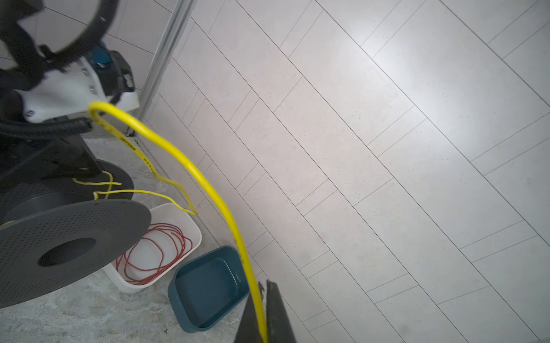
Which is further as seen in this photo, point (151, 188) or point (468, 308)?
point (151, 188)

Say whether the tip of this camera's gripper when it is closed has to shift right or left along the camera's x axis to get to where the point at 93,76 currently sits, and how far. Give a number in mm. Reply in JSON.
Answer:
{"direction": "left", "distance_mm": 157}

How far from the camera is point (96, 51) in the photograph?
176mm

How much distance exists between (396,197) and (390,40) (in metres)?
0.34

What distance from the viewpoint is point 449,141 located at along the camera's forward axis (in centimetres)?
41.9

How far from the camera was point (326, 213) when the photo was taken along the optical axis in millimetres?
565

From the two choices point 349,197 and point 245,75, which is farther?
point 245,75

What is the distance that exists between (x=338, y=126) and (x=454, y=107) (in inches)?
8.97

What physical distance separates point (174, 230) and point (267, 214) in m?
0.31

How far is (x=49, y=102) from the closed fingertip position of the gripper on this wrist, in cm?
23.9

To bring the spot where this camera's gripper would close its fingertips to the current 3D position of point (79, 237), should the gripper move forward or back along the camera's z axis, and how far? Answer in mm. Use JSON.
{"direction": "forward", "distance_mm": 146}

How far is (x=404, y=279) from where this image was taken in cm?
51.8

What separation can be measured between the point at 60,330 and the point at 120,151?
0.51 metres

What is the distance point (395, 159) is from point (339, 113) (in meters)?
0.17

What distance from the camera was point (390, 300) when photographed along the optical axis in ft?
1.78

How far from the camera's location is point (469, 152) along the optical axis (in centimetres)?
41.0

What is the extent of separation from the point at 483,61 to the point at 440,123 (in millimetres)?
114

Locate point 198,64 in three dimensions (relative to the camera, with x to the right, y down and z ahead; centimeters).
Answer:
(-21.9, -36.6, 63.0)

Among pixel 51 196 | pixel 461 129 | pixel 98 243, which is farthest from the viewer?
pixel 461 129

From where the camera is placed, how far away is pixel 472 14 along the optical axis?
364mm

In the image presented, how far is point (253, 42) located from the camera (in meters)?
0.54

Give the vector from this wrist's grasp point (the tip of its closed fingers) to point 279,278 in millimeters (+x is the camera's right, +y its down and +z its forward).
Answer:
(51, 261, 589)

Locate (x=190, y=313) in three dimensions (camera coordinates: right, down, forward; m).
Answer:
(-0.201, 0.325, 0.522)

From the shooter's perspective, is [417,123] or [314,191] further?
[314,191]

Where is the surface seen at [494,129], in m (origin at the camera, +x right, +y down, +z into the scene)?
(0.460, -0.104, 0.388)

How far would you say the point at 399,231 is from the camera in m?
0.50

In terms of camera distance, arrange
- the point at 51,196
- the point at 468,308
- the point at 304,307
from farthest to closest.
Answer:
the point at 304,307 → the point at 468,308 → the point at 51,196
